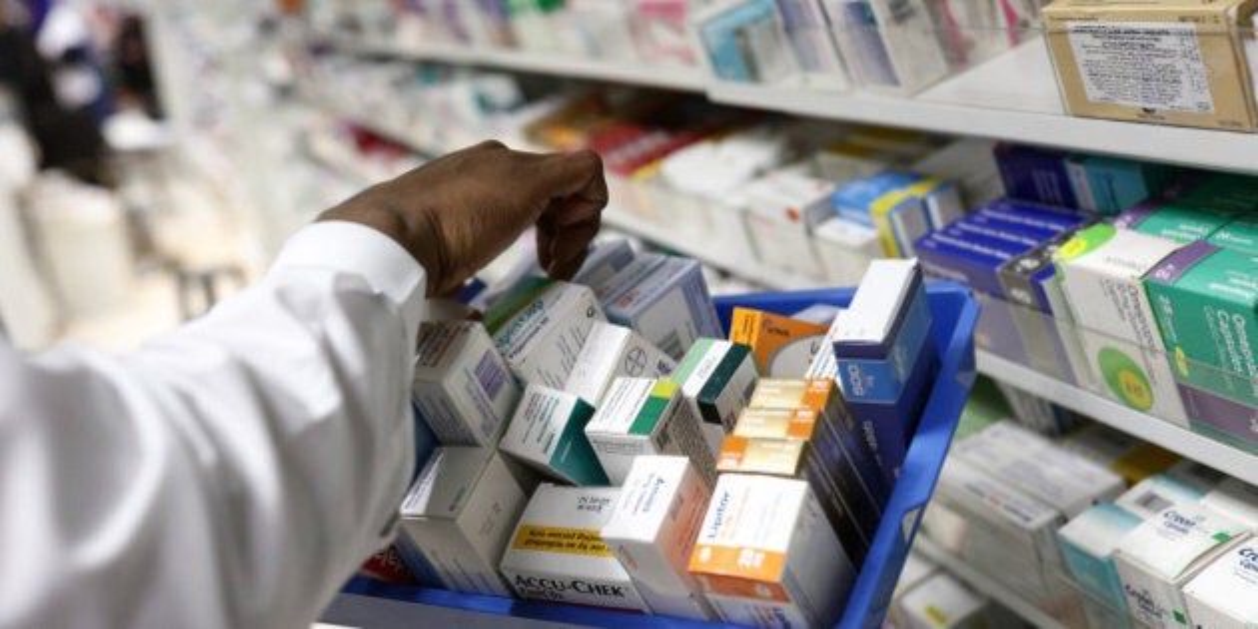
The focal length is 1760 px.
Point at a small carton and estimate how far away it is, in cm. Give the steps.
Pixel: (887, 356)
Endpoints: (887, 260), (887, 482)
Size in the image = 482 - 260 = 222 px
True size: about 13.4 cm
Distance from the camera = focal length * true size / size in the image = 1760 * 13.4 / 222 = 106.2 cm
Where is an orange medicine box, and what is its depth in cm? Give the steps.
Pixel: (777, 340)
Endpoints: (731, 324), (815, 354)
Size in the image = sqrt((815 - 731)^2 + (354 - 324)^2) = 89 px
True size: about 5.9 cm
Distance from the camera = focal length * true size / size in the image = 1760 * 5.9 / 89 = 116.7 cm
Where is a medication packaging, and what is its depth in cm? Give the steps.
Pixel: (464, 516)
Endpoints: (460, 446), (468, 592)
Size in the image = sqrt((468 - 460)^2 + (592 - 446)^2) = 146 px
True size: about 9.1 cm
Distance from the camera = focal length * true size / size in the image = 1760 * 9.1 / 146 = 109.7 cm
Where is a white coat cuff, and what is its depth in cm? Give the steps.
Pixel: (360, 262)
Endpoints: (294, 234), (426, 290)
Size in the image = sqrt((426 - 294)^2 + (290 - 234)^2) = 143 px
True size: about 8.2 cm
Distance from the camera = focal length * true size / size in the image = 1760 * 8.2 / 143 = 100.9 cm
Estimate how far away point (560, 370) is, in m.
1.143
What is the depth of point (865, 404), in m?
1.059
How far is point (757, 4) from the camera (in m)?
1.537
